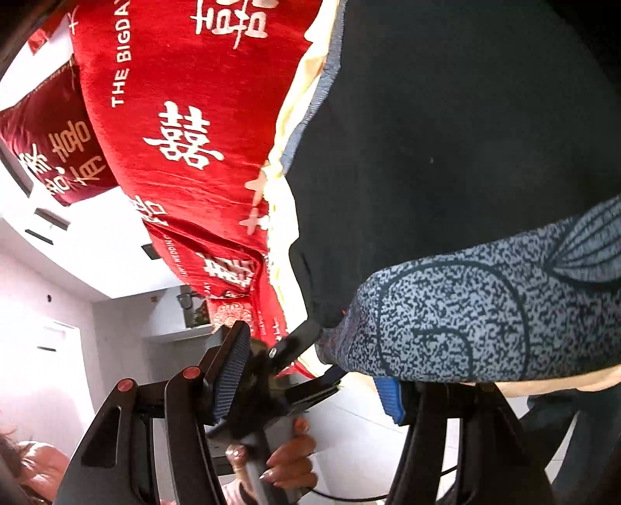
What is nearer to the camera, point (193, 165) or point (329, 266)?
point (329, 266)

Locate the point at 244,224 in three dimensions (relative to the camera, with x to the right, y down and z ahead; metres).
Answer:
(-0.204, -0.129, 0.766)

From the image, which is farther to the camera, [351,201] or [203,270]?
[203,270]

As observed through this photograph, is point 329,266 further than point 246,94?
No

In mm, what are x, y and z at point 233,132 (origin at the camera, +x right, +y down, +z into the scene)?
(-154, -279, 440)

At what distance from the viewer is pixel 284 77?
1.087ft

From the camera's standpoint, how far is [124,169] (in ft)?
1.616

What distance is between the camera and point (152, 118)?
1.207 feet

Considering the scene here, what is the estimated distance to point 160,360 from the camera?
2.754 metres

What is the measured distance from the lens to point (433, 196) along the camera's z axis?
11.6 cm

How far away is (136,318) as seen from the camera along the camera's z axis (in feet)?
8.569

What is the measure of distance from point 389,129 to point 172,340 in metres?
3.557

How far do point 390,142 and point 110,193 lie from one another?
106.2 cm

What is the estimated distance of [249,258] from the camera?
105.7 cm

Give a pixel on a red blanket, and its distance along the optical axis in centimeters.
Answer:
(186, 128), 41.3 centimeters

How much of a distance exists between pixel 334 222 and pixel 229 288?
4.304 feet

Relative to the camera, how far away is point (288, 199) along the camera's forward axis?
0.453 metres

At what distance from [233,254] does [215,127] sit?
672mm
